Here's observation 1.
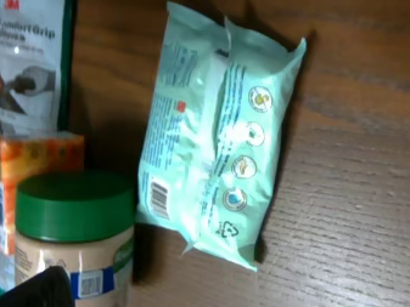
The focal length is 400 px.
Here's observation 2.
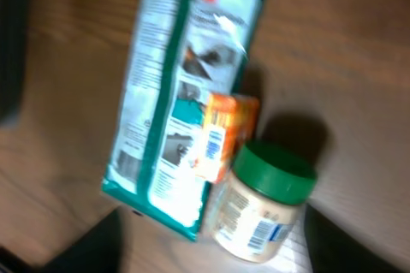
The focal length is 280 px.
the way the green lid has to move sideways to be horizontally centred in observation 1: right.
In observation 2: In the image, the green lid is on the right.
